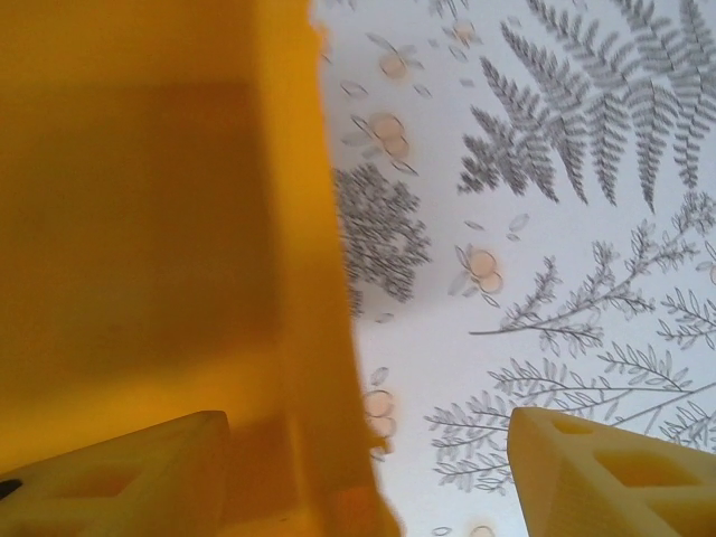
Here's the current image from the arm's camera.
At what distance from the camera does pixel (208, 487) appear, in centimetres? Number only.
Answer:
8.2
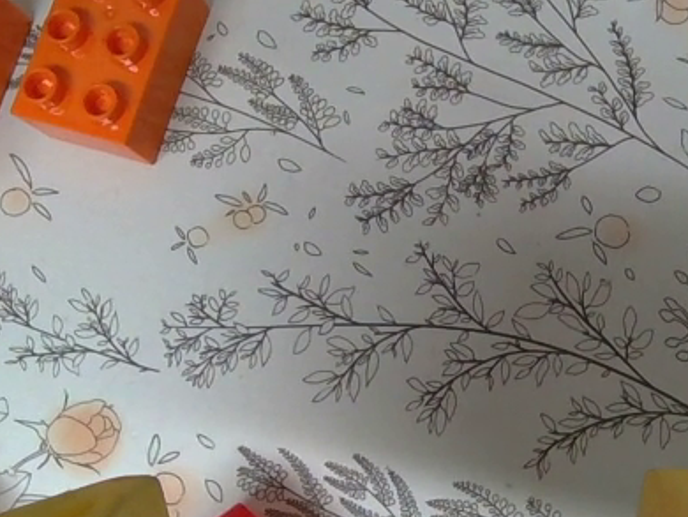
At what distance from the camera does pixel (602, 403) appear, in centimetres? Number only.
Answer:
16.8
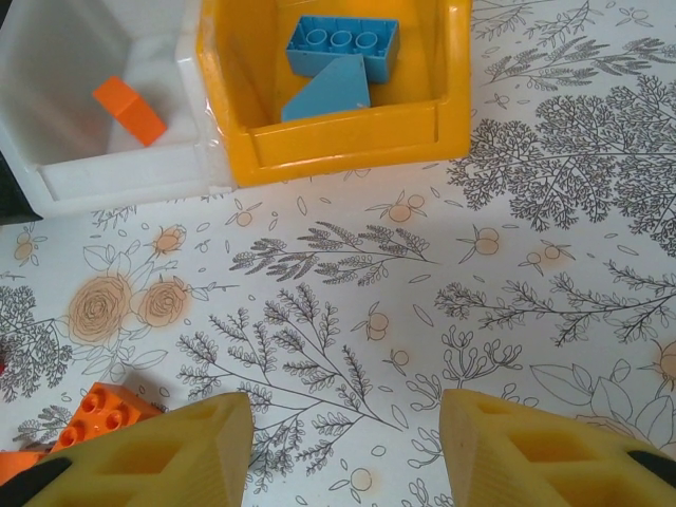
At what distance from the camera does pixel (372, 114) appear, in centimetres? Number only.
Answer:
19.5
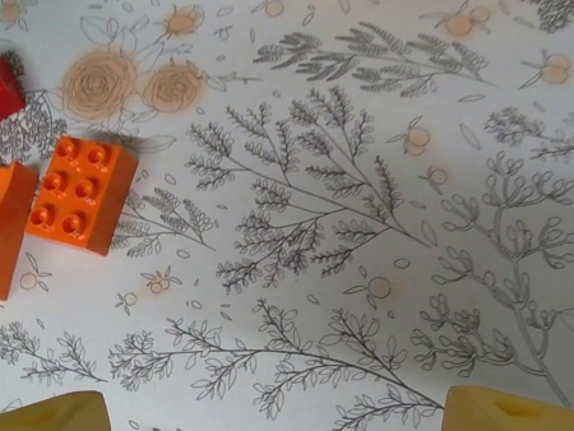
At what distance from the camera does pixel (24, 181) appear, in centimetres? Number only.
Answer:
23.4
